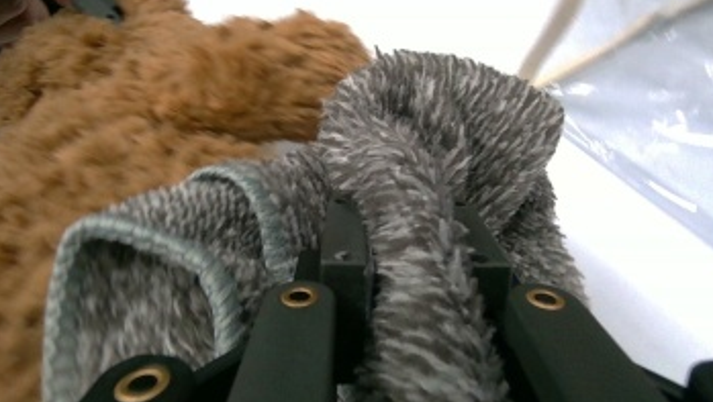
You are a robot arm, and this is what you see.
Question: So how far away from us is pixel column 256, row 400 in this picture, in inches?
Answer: Roughly 2 inches from the viewpoint.

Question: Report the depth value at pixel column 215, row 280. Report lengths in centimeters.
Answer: The depth is 9 centimeters.

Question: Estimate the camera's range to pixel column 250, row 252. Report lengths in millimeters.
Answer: 96 millimeters from the camera.

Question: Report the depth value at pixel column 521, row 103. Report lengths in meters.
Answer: It's 0.11 meters away.

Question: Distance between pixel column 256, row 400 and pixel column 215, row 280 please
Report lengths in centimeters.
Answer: That's roughly 4 centimeters.

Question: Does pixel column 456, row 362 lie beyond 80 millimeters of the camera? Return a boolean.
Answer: False

